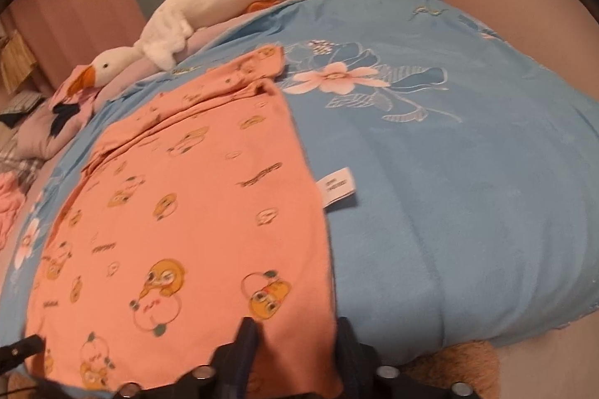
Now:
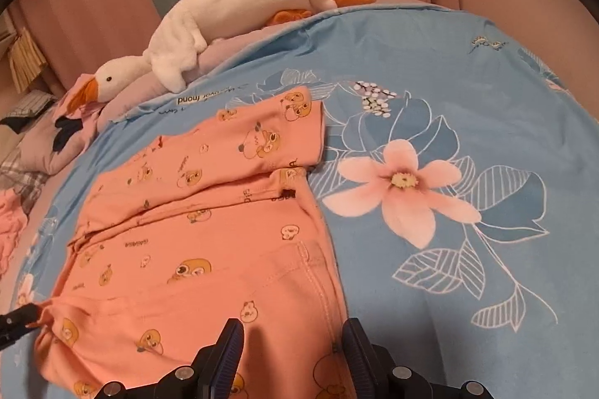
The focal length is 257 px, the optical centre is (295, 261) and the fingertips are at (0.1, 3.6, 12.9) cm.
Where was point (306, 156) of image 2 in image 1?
[272, 71]
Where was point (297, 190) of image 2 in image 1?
[266, 85]
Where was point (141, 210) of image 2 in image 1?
[153, 124]
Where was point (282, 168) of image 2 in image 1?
[256, 80]
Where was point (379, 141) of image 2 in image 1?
[322, 65]
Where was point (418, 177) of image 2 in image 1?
[345, 74]
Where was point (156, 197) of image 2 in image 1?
[166, 110]
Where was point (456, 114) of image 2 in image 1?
[382, 48]
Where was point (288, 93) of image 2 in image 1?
[260, 49]
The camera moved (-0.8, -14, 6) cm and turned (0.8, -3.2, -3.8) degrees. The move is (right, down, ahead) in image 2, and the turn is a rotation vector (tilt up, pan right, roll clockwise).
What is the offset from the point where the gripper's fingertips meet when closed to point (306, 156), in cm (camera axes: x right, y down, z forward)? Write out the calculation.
Match in image 1: (272, 71)
Lens distortion: too large to triangulate
Depth by eye ≈ 18.6 cm
Right of the camera ≈ 0.9 cm
Down from the camera ≈ -8.0 cm
Offset = (right, down, depth) - fingertips = (0.9, -8.0, 18.6) - (0.1, 3.6, 12.9) = (0.8, -11.6, 5.7) cm
Between the fingers? no
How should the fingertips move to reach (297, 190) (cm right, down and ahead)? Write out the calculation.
Match in image 1: (266, 85)
Lens distortion: too large to triangulate
Depth by eye ≈ 17.8 cm
Right of the camera = (x - centre x) · depth / focal length = (297 - 295) · 17.8 / 257 = 0.1 cm
Down from the camera = (y - centre y) · depth / focal length = (190 - 261) · 17.8 / 257 = -4.9 cm
Offset = (right, down, depth) - fingertips = (0.1, -4.9, 17.8) - (0.1, 3.6, 12.9) = (0.0, -8.5, 4.9) cm
Between the fingers? no
